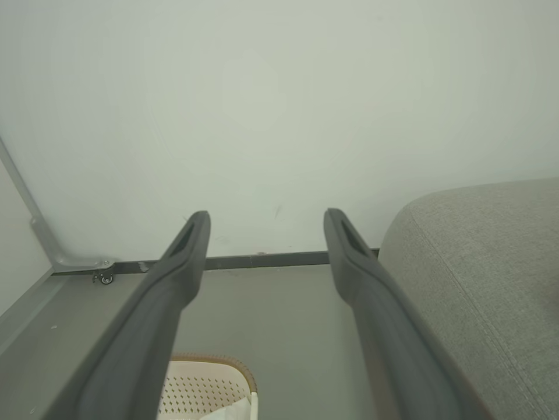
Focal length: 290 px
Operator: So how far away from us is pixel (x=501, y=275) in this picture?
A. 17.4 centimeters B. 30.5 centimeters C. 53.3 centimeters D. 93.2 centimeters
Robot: B
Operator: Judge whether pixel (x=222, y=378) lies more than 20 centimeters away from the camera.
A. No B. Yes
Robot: B
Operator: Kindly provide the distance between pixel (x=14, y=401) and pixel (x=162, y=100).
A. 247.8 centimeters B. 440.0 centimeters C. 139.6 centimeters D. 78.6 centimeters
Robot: D
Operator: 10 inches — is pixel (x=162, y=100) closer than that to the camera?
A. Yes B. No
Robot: B
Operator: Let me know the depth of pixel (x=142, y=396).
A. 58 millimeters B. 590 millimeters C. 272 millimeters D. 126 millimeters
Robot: A
